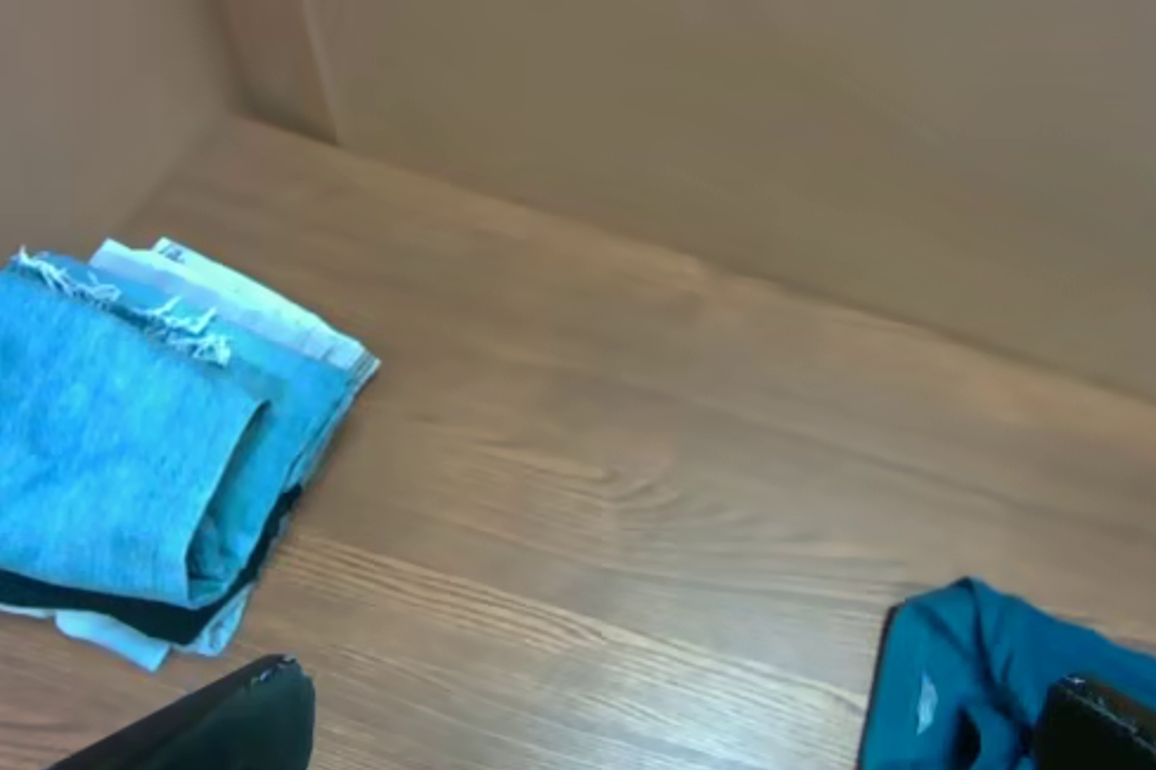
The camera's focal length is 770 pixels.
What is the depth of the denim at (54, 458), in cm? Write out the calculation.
Actual span ≈ 15.4 cm
Endpoints: (18, 574), (102, 312)
Span in the image = √((102 − 18)² + (574 − 312)²) = 275 px
Depth = focal length × actual span ÷ span in the image = 770 × 15.4 ÷ 275 = 43.1 cm
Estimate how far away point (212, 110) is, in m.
0.734
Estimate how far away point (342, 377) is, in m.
0.526
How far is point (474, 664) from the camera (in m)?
0.554
